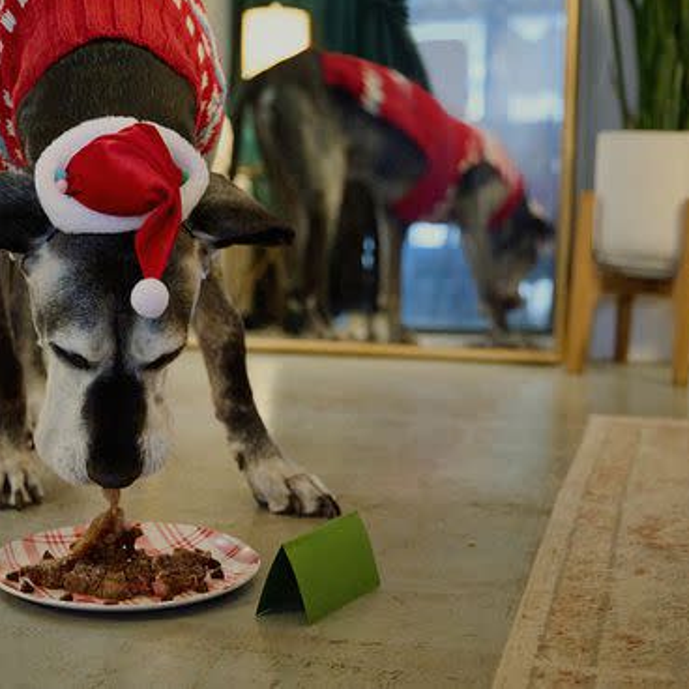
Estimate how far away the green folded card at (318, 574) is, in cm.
158.0
